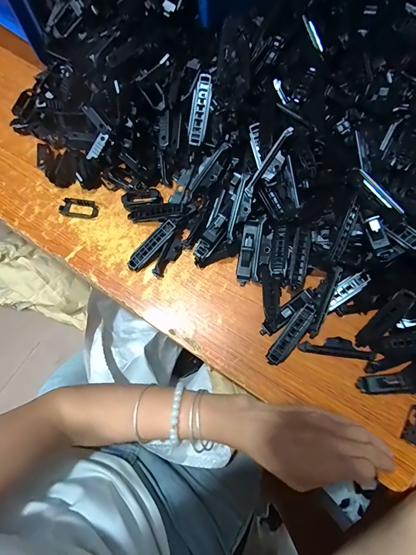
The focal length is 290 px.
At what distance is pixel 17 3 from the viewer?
368 mm

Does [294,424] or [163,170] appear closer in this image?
[294,424]

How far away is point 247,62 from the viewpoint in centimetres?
32.2

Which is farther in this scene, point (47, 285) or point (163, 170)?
point (47, 285)

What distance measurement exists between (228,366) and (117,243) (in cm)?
20.8

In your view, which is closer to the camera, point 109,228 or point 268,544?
point 109,228

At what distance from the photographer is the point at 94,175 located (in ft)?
1.28

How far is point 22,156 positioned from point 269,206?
0.36 m

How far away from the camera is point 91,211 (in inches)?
15.60

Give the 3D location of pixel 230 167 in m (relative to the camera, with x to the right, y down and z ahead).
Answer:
(0.028, -0.138, 0.365)

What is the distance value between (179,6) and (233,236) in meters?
0.27

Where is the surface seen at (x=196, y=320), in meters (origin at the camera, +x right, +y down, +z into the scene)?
(-0.013, 0.052, 0.348)

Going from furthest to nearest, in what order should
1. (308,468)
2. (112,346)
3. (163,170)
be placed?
(112,346) → (163,170) → (308,468)

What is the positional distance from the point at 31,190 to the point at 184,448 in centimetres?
40.1

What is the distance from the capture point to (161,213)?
0.37m

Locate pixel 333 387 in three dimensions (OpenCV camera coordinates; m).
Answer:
(0.139, 0.122, 0.324)

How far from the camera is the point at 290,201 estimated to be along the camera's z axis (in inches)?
13.20

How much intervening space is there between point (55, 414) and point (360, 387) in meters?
0.31

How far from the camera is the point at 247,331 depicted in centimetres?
34.2

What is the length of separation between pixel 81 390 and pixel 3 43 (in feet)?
1.89

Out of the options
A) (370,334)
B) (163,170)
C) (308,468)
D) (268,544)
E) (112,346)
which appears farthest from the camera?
(268,544)

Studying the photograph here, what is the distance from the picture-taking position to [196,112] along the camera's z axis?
1.105ft

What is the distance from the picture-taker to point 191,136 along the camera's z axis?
0.34 m
